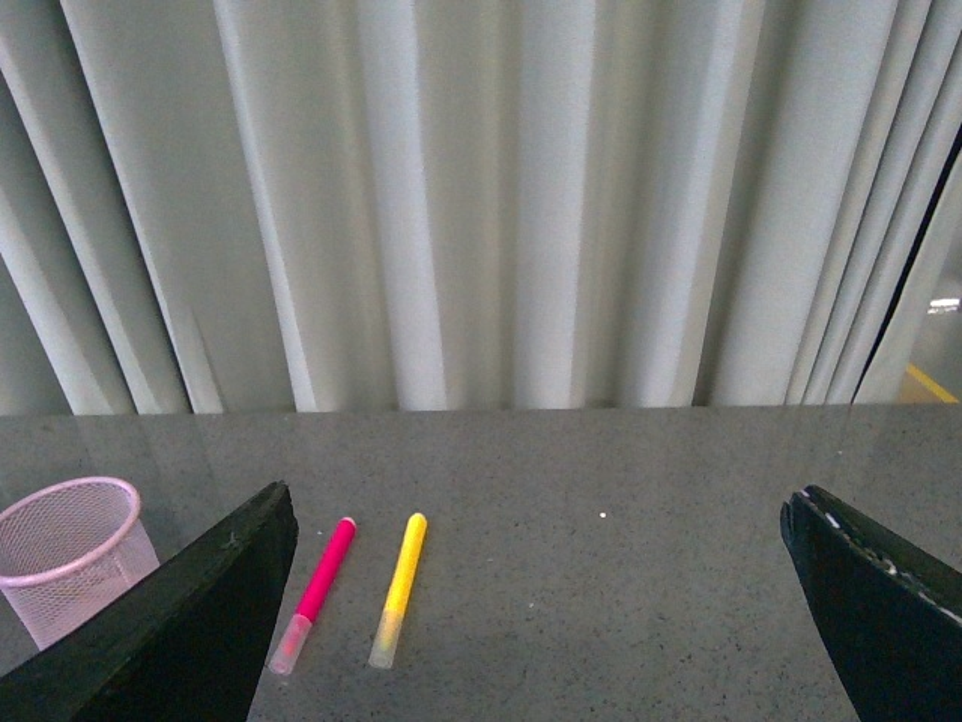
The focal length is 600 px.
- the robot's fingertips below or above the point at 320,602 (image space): above
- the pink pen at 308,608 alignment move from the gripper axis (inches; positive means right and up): -5.1, -11.3
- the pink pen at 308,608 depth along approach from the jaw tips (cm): 20.2
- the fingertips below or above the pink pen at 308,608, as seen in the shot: above
